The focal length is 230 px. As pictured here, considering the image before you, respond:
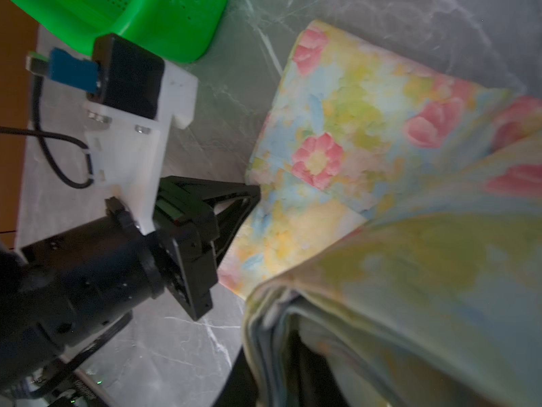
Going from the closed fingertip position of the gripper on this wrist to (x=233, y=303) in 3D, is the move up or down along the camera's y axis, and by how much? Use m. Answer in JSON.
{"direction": "down", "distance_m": 0.051}

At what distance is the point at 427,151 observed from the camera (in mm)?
158

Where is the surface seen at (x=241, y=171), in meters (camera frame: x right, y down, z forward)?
(-0.030, -0.031, 0.234)

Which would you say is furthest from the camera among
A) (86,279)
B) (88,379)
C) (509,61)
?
(88,379)

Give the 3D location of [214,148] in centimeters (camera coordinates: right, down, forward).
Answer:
(-6.0, -5.6, 24.7)

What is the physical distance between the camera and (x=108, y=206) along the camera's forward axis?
145 millimetres

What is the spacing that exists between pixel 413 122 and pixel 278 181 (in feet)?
0.377

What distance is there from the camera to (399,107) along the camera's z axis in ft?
0.539

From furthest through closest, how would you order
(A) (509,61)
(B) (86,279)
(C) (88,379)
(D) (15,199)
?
(D) (15,199), (C) (88,379), (A) (509,61), (B) (86,279)

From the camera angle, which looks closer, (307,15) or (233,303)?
(307,15)

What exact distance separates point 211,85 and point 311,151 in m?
0.136

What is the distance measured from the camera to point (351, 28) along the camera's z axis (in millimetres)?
184

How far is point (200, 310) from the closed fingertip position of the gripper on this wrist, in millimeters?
75

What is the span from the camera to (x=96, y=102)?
117 mm

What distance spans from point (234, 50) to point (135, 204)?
0.591 ft

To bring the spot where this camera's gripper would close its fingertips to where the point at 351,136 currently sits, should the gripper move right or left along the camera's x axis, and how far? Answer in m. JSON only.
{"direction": "right", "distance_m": 0.061}

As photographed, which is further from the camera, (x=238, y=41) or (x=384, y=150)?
(x=238, y=41)

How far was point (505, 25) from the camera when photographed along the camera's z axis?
0.147 m

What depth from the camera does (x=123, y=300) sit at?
0.435 feet

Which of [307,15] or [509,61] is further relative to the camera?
[307,15]

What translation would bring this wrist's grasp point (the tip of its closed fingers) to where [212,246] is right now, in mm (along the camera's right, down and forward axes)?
(-39, -23, 50)

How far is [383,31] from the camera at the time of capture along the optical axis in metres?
0.175

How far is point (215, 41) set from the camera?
0.791ft

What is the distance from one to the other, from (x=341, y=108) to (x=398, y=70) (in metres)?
0.047

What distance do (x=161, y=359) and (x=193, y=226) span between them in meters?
0.254

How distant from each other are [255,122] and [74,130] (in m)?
0.302

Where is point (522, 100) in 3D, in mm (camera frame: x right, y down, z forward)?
(167, -64, 142)
